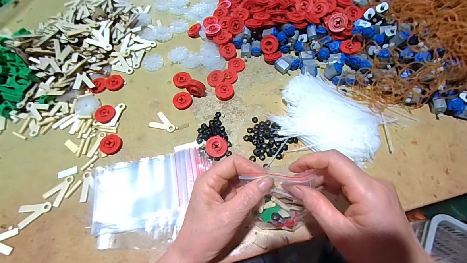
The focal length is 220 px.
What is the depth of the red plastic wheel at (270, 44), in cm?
42.3
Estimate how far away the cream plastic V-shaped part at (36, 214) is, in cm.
31.0
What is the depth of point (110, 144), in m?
0.351
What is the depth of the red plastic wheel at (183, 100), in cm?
38.6
